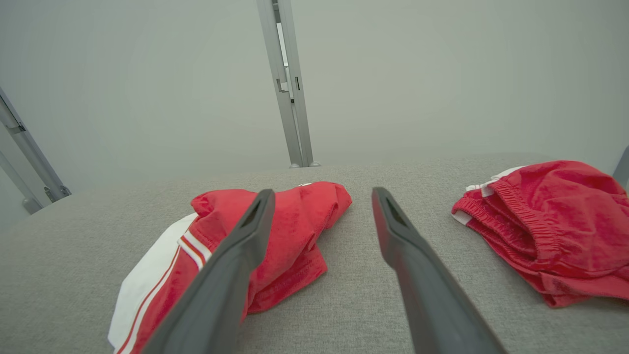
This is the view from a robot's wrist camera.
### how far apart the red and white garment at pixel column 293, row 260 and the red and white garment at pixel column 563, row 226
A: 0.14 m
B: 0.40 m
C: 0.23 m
C

